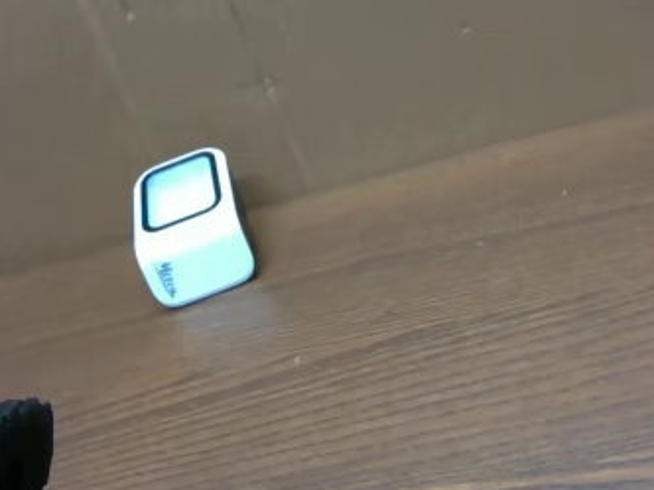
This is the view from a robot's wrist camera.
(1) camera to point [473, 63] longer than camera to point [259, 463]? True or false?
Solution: True
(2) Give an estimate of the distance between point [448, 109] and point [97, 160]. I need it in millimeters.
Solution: 374 mm
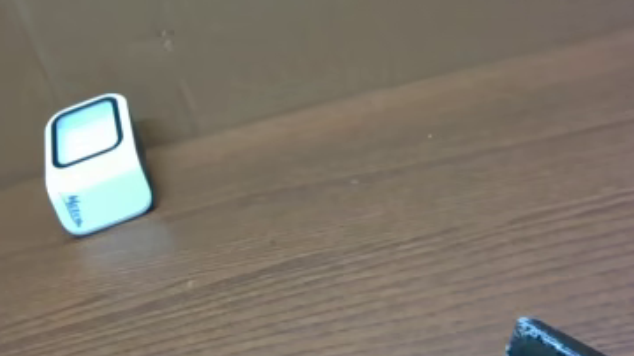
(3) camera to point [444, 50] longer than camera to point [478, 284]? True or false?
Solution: True
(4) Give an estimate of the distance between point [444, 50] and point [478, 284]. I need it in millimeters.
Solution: 323 mm
